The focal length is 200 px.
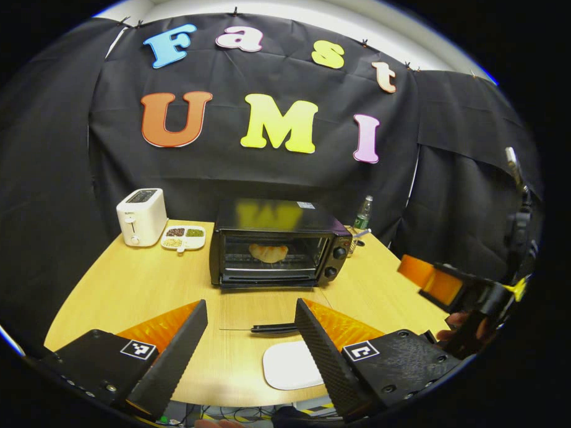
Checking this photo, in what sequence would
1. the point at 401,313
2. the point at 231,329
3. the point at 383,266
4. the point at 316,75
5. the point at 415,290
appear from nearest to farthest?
the point at 231,329 < the point at 401,313 < the point at 415,290 < the point at 383,266 < the point at 316,75

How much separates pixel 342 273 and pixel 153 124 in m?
0.933

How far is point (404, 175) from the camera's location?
971 millimetres

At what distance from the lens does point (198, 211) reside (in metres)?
0.799

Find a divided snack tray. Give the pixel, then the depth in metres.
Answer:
(183, 237), 0.590 metres

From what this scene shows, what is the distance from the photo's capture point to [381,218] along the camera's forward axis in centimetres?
104.3

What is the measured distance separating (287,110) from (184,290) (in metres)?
0.851

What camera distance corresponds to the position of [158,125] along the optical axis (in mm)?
603

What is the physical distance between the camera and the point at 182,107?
0.615m

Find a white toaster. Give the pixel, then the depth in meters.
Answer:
[142,216], 0.458 meters

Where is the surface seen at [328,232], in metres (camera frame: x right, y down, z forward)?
(0.096, 0.047, 0.431)

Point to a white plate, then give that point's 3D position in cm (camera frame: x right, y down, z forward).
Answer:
(291, 364), at (2.5, 29.9, 25.2)

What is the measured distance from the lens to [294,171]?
868mm

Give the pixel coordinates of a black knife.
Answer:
(271,328)

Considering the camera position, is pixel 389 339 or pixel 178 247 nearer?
pixel 389 339

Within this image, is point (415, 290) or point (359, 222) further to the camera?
point (359, 222)

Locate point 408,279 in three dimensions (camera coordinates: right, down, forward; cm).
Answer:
(43.4, 24.3, 55.0)

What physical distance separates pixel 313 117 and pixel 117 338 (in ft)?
3.183

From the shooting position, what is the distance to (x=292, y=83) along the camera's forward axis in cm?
70.9

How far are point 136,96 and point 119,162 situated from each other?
0.336 metres

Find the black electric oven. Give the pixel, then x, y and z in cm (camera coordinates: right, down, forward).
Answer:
(274,250), at (-2.6, 10.1, 47.7)

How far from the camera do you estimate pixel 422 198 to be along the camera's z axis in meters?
0.883

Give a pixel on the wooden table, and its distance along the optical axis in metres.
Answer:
[141,290], 0.341 metres
